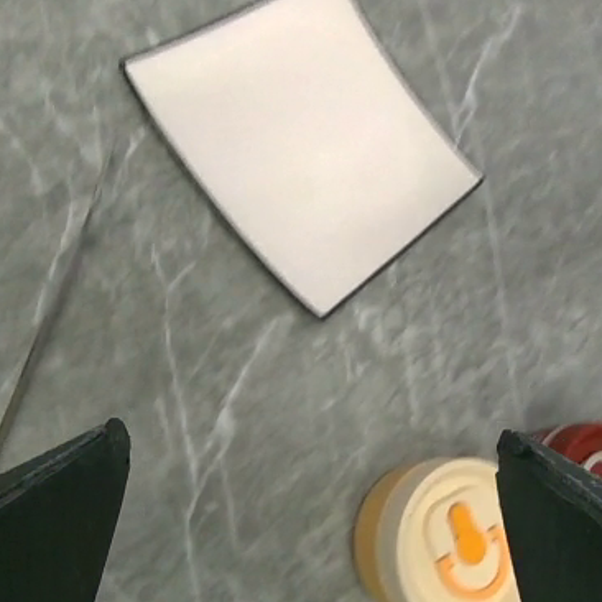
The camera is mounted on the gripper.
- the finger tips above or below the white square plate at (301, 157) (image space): below
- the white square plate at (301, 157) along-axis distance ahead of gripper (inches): 13
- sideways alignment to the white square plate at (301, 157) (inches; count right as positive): -1
